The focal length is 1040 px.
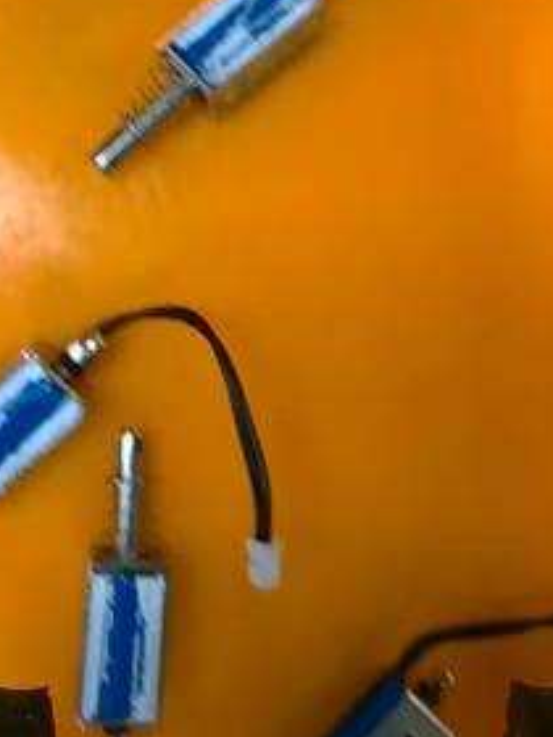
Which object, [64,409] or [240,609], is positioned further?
[240,609]

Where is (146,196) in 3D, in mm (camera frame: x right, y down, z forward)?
(-26, -35, 206)

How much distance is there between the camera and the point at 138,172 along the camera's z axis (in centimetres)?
20.5

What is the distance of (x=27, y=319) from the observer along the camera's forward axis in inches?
8.04

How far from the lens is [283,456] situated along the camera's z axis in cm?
21.6

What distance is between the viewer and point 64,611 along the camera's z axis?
211 mm

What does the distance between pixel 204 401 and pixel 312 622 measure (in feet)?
0.167

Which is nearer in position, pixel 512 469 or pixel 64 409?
pixel 64 409

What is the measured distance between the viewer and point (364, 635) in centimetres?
22.3

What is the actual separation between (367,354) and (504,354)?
30mm

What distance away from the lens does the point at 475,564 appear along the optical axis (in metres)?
0.226

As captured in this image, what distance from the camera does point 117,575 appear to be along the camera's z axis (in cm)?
19.9

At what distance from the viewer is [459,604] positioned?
0.741 feet

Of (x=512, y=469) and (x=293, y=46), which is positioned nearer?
(x=293, y=46)

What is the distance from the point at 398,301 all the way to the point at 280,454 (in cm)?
4.0

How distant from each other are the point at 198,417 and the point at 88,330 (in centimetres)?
2.8

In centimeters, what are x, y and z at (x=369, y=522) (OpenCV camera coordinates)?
(1.9, 3.1, 22.1)

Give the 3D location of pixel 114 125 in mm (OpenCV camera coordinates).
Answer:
(-32, -49, 203)

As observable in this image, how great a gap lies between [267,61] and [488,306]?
70 mm

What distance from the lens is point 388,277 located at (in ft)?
0.709
